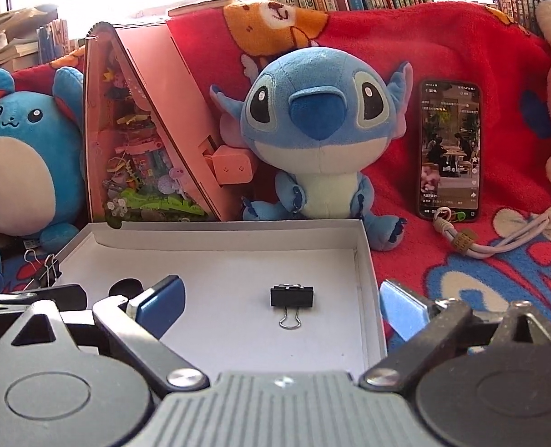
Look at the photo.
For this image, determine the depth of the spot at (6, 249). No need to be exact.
about 35 cm
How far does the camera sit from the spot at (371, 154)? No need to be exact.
about 30 cm
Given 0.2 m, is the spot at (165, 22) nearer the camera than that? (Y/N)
N
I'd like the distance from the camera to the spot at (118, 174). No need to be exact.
about 35 cm
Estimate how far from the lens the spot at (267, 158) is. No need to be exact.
about 32 cm
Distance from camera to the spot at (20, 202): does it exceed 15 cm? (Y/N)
Y
